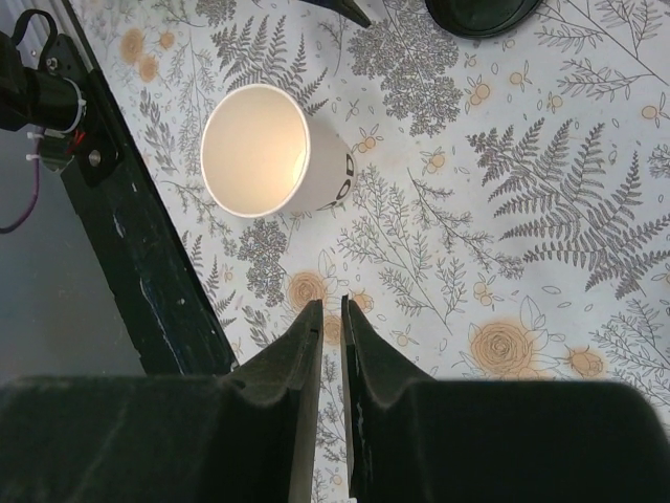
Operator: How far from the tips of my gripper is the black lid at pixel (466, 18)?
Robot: 275 millimetres
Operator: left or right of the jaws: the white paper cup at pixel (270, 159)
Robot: Left
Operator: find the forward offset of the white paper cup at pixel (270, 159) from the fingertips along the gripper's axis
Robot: 194 millimetres
